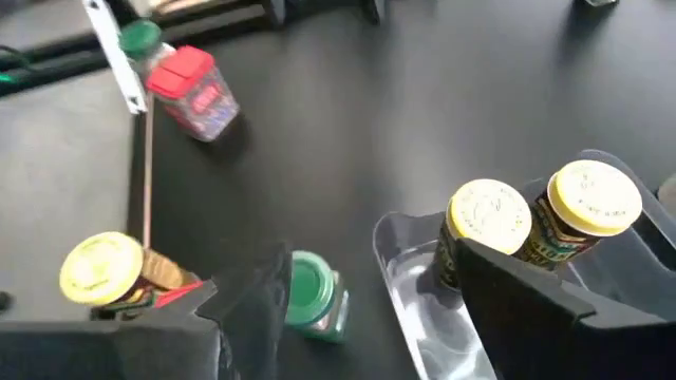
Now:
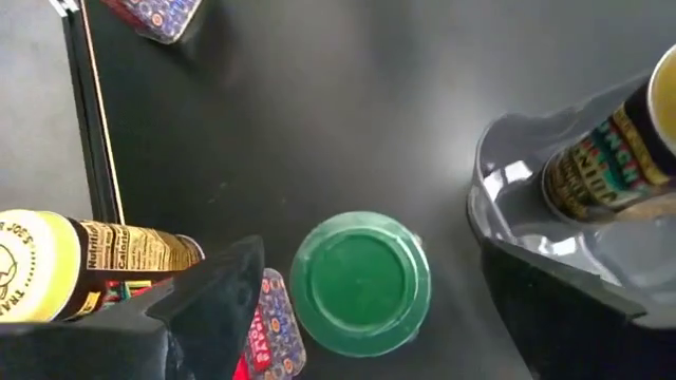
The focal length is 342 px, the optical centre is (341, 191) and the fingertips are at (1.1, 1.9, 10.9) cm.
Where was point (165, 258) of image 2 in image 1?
[176, 281]
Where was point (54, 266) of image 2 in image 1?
[129, 267]
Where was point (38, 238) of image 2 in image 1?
[124, 249]
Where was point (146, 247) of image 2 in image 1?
[168, 271]
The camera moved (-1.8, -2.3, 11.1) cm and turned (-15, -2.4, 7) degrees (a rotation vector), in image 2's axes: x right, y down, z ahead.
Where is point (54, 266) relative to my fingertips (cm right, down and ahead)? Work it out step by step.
In image 1: (129, 267)
Lens distortion: small
Without the rotation = (129, 267) rotated by (15, 2.4, -7) degrees = (159, 199)
Shift in x = 159 - 54 = 105 px
Pixels from centre = 159 - 341 = -182 px
Depth = (focal length × move right - pixels from centre × move ahead) / shift = (342 × (-1.8) - (-182) × 11.1) / 105 = (-615.6 - (-2020.2)) / 105 = 1404.6 / 105 = 13.4 cm
Right of the camera ≈ -11.4 cm
Down from the camera ≈ 3.0 cm
From the fingertips = (right, down, depth) - fingertips = (-11.4, 3.0, 13.4) - (1.1, 1.9, 10.9) = (-12.5, 1.1, 2.5) cm
Between the fingers? no
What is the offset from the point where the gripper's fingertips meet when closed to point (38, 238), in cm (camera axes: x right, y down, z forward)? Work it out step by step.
In image 1: (124, 249)
Lens distortion: small
Without the rotation = (124, 249) rotated by (15, 2.4, -7) degrees = (150, 183)
Shift in x = 150 - 38 = 112 px
Pixels from centre = 150 - 341 = -191 px
Depth = (focal length × move right - pixels from centre × move ahead) / shift = (342 × (-1.8) - (-191) × 11.1) / 112 = (-615.6 - (-2120.1)) / 112 = 1504.5 / 112 = 13.4 cm
Right of the camera ≈ -12.1 cm
Down from the camera ≈ 1.9 cm
From the fingertips = (right, down, depth) - fingertips = (-12.1, 1.9, 13.4) - (1.1, 1.9, 10.9) = (-13.2, 0.0, 2.5) cm
Between the fingers? no
